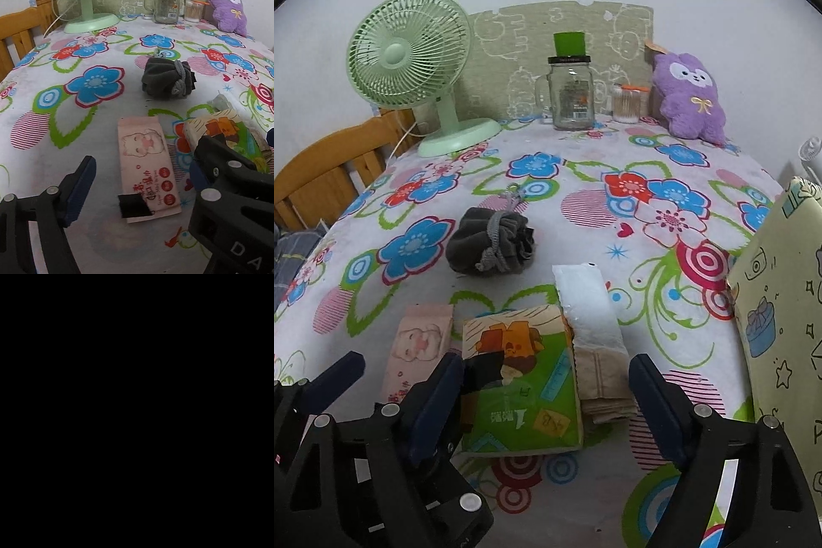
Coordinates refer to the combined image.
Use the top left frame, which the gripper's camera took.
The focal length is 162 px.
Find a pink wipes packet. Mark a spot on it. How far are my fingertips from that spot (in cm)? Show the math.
Where the fingertips would meet: at (141, 158), depth ~ 13.1 cm
Pink wipes packet: at (148, 166), depth ~ 12.0 cm
Ahead = object depth - fingertip depth = 12.0 - 13.1 = -1.1 cm
Right of the fingertips ~ 0.5 cm
Down from the fingertips ~ 0.4 cm
Total distance = sqrt(ahead**2 + right**2 + down**2) = sqrt((-1.1)**2 + 0.5**2 + 0.4**2) = 1.3 cm
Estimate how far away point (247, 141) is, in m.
0.102
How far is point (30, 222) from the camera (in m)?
0.087
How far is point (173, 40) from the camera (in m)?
0.318
